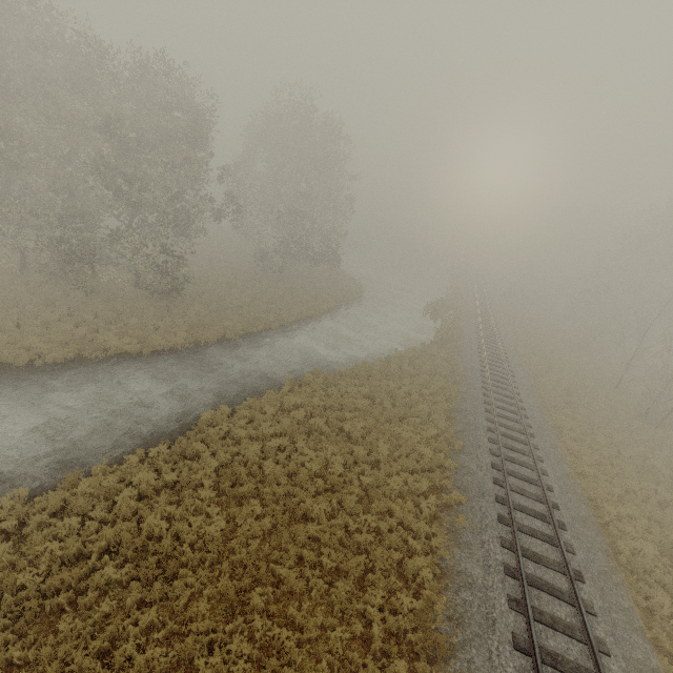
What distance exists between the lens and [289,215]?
3269 centimetres

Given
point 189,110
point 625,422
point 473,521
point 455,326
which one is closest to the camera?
point 473,521

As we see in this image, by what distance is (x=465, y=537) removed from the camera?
36.7 feet

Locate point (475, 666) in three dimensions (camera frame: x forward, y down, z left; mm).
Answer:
(7945, 7784, -3290)

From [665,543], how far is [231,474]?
17.5 m

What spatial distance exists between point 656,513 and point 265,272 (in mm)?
34806

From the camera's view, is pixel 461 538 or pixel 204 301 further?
pixel 204 301

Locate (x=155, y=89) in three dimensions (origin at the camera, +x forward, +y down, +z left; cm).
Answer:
(1972, -1445, 1063)

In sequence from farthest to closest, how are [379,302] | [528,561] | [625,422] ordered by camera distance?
[379,302] → [625,422] → [528,561]

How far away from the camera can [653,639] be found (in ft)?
31.3

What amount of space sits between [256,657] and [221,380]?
11.9m

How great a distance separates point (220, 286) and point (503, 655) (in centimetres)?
2945

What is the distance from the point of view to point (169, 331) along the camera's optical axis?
20.8 meters

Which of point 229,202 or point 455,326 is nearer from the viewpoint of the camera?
point 229,202

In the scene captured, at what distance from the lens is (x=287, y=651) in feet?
25.1

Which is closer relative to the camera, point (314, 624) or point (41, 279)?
point (314, 624)

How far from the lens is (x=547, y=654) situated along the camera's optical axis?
8305 mm

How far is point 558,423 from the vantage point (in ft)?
65.5

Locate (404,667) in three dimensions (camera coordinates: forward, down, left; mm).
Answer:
(7672, 7540, -1546)
